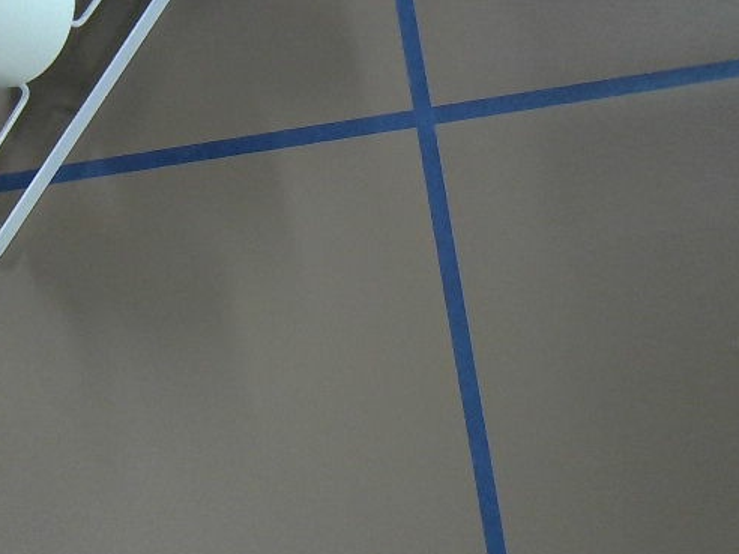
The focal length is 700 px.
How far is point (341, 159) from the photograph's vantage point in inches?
15.00

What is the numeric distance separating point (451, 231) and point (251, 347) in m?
0.124

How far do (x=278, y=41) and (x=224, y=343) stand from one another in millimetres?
168

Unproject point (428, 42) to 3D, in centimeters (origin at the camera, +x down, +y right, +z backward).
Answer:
(-12.9, 3.2, -38.6)

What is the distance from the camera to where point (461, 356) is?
0.375 meters

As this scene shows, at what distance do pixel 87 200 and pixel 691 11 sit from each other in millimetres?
346

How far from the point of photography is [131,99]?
38.1 centimetres

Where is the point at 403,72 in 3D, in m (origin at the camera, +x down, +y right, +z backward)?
(-0.112, 0.018, -0.384)

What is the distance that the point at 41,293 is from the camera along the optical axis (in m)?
0.374

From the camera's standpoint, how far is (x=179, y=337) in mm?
374

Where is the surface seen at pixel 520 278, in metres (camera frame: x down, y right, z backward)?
(0.001, 0.081, -0.378)

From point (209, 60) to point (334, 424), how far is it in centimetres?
21.0

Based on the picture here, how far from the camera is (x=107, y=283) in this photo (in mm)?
375

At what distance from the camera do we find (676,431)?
1.224 feet

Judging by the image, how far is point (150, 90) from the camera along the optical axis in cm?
38.2

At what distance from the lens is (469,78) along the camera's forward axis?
15.14 inches

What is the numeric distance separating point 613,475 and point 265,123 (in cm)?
26.4

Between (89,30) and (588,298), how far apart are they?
309 mm
